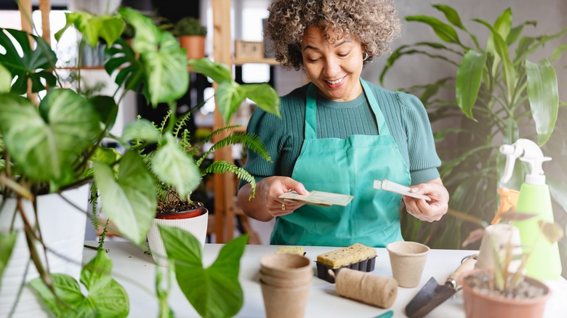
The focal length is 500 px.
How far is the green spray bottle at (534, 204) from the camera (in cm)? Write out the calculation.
Edges: (522, 138), (536, 279)
Actual span ≈ 29.7 cm
Apparent span = √((536 - 522)² + (279 - 138)²) = 142 px
Depth = focal length × actual span / apparent span = 500 × 29.7 / 142 = 104.6 cm
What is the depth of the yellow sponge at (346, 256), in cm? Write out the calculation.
Edges: (319, 262), (374, 248)
Actual span ≈ 12.5 cm
Apparent span = √((374 - 319)² + (262 - 248)²) = 57 px
Depth = focal length × actual span / apparent span = 500 × 12.5 / 57 = 109.6 cm
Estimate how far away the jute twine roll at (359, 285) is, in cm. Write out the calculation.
Edges: (328, 272), (397, 288)
Actual span ≈ 13.7 cm
Apparent span = √((397 - 328)² + (288 - 272)²) = 71 px
Depth = focal length × actual span / apparent span = 500 × 13.7 / 71 = 96.5 cm
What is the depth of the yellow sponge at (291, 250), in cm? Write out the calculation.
Edges: (277, 248), (305, 252)
Actual span ≈ 6.8 cm
Apparent span = √((305 - 277)² + (252 - 248)²) = 28 px
Depth = focal length × actual span / apparent span = 500 × 6.8 / 28 = 121.4 cm
